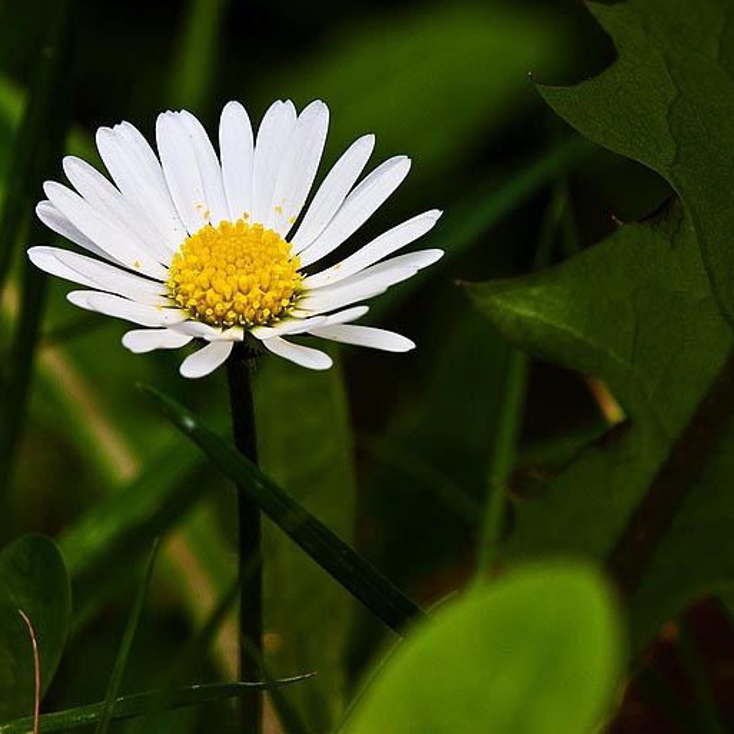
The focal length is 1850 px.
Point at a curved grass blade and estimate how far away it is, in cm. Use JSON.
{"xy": [296, 522], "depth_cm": 9.9}
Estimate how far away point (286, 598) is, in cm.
12.8
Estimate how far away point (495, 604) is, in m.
0.075
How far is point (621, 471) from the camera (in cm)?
12.1
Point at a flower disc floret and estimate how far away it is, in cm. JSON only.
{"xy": [235, 275], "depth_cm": 10.1}
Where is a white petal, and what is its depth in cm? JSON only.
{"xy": [368, 282], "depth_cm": 9.9}
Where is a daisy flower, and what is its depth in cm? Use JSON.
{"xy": [229, 235], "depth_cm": 10.5}
